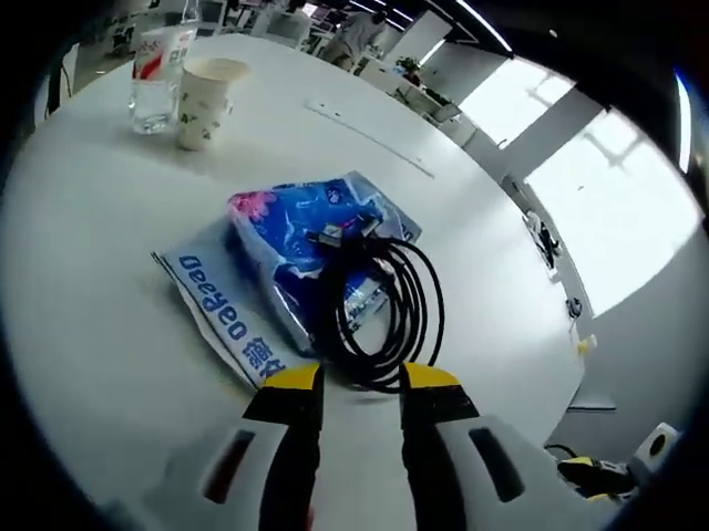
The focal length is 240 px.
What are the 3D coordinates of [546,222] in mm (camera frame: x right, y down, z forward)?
(1913, -417, 1830)

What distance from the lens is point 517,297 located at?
42.0 centimetres

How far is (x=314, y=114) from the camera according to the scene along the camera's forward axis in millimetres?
320

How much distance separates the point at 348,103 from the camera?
0.44 meters

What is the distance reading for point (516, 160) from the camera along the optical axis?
2.29 meters

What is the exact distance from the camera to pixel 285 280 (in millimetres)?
119

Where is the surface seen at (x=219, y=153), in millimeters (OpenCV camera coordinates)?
(-138, -107, 179)

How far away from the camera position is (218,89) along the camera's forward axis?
0.12m

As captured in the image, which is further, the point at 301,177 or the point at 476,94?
the point at 476,94

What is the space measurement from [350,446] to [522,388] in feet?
1.04

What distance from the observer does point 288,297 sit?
11.9cm

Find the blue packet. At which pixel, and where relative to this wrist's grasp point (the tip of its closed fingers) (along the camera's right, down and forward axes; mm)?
(294, 249), offset (-38, -59, 13)

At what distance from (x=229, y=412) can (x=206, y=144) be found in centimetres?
21.8

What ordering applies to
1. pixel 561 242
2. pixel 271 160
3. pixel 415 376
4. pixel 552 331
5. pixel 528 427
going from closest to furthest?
1. pixel 415 376
2. pixel 271 160
3. pixel 528 427
4. pixel 552 331
5. pixel 561 242

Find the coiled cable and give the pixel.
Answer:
[382, 304]

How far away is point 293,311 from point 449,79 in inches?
229.63

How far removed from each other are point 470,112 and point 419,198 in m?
4.24

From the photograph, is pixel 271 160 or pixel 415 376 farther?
pixel 271 160

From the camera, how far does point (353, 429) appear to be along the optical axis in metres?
0.13
